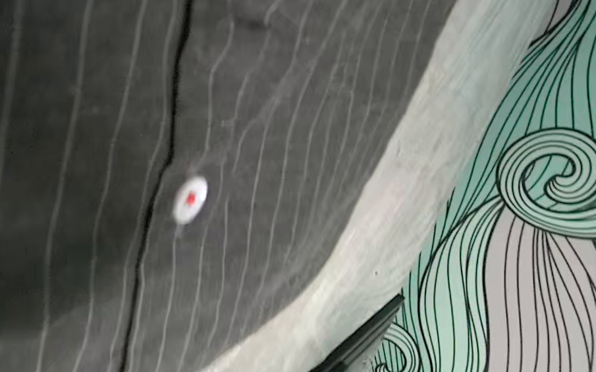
Q: I need the depth offset of the spot at pixel (502, 128) relative to the spot at pixel (166, 8), please. Report lengths in inches.
A: About 24.2 in.
Q: I need the depth offset of the spot at pixel (440, 351) relative to the spot at pixel (162, 255), please. Report lengths in inches.
A: About 25.1 in.
Q: I need the depth offset of the spot at pixel (290, 49) relative to the spot at pixel (66, 183), please. Report lengths in inches.
A: About 1.5 in.
Q: So how far away from us is the spot at pixel (96, 286) in this picture? Report lengths in inches.
A: About 3.5 in.
Q: Could you work out the distance between the spot at pixel (66, 183) and the spot at pixel (290, 49)? Report lengths in inches.
A: About 2.4 in.
